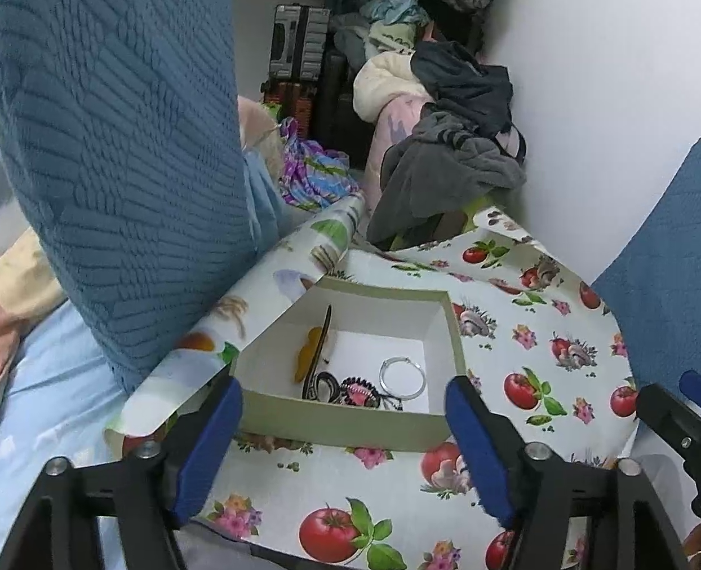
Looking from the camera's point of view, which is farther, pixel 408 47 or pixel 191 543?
pixel 408 47

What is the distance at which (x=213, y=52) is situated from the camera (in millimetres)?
296

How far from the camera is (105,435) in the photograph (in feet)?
0.552

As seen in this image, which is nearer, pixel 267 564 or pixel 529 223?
pixel 267 564

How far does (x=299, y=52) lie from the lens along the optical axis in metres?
1.365

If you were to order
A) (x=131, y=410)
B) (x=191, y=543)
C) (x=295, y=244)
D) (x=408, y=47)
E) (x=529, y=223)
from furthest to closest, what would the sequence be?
(x=408, y=47), (x=529, y=223), (x=295, y=244), (x=191, y=543), (x=131, y=410)

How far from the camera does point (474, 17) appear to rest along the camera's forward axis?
4.014 feet

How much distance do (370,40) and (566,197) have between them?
1111 millimetres

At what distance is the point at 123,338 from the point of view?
8.39 inches

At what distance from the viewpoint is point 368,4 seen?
51.66 inches

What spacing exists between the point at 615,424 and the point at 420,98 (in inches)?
44.08

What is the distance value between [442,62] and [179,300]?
1.170m

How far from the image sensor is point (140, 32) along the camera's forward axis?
16.3cm

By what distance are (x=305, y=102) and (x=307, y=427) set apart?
161.1 centimetres

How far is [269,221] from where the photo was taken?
0.695 meters

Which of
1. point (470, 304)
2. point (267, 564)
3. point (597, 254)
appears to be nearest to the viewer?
point (267, 564)

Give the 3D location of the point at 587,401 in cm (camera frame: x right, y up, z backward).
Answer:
(42.1, -20.4, -48.4)

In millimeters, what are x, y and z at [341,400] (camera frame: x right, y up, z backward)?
(-11, -143, -415)

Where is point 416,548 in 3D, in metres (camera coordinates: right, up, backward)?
(0.078, -0.301, -0.308)

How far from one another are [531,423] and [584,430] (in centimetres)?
12.1

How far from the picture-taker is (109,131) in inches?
6.62

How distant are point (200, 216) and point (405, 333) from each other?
32.2cm

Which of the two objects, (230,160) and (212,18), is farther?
(230,160)
